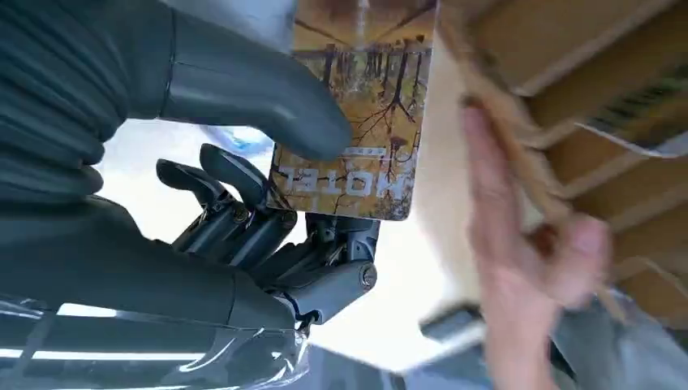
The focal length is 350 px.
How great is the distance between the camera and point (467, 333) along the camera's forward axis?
493 mm

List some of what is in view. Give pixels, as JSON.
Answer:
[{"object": "card", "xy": [358, 106]}]
